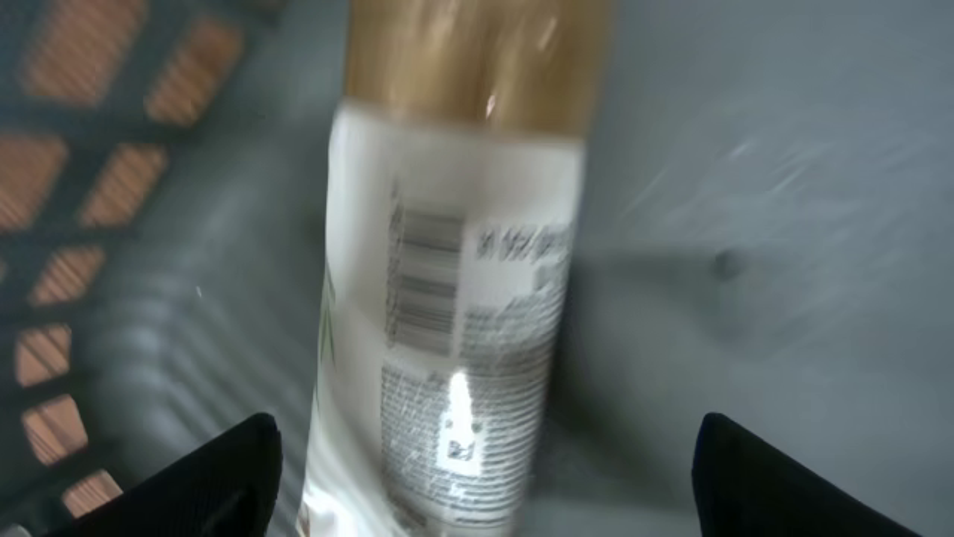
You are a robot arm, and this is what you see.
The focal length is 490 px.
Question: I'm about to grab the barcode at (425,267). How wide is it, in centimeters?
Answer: About 1.2 centimeters across.

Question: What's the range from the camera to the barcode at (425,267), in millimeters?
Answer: It's roughly 80 millimeters from the lens.

